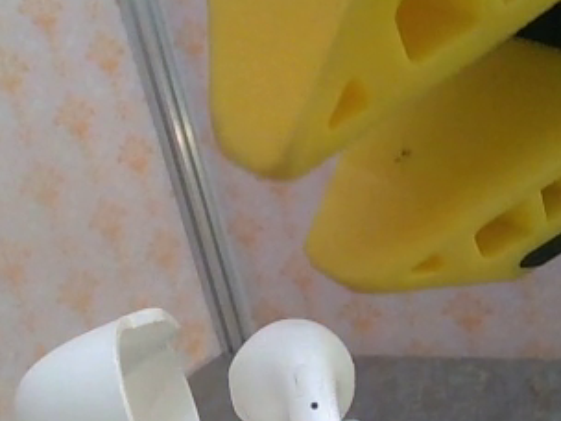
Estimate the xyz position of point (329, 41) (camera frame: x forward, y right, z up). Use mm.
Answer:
(82, 5, 18)

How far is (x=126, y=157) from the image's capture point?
0.91 metres

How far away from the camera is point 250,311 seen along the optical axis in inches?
39.16

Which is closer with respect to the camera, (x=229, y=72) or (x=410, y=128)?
(x=229, y=72)

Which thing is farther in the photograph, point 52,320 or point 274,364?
point 52,320

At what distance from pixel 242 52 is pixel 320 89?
1.3 centimetres

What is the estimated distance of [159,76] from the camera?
0.93 meters

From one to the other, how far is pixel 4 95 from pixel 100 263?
0.21 m

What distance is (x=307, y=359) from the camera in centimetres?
8.3

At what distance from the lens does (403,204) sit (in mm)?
117

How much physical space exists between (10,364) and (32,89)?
297mm

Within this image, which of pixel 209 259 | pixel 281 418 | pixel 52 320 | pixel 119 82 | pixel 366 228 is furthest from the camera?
pixel 209 259

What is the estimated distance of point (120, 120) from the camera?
2.980 feet

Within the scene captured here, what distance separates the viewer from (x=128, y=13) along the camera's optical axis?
926 mm

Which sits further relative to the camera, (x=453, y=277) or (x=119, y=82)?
(x=119, y=82)

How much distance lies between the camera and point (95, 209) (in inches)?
33.90

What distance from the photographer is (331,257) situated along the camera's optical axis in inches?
4.60

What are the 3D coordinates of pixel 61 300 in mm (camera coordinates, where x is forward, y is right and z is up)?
(809, -243, -100)

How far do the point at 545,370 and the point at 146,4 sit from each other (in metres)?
0.63

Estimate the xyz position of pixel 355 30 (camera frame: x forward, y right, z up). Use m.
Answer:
(0.081, 0.008, 0.020)

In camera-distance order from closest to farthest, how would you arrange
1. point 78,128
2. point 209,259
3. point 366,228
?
point 366,228 → point 78,128 → point 209,259
